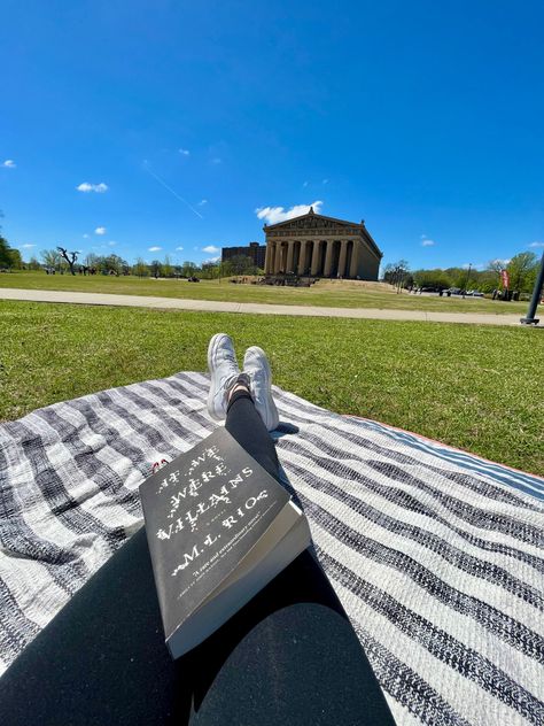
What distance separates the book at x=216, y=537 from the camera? About 0.370 metres.
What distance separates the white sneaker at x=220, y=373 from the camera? About 0.956 metres.
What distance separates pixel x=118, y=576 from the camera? About 0.398 metres.
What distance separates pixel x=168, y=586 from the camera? About 0.358 metres.
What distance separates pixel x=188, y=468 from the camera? About 0.429 metres.
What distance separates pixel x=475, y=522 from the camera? About 0.557 metres.
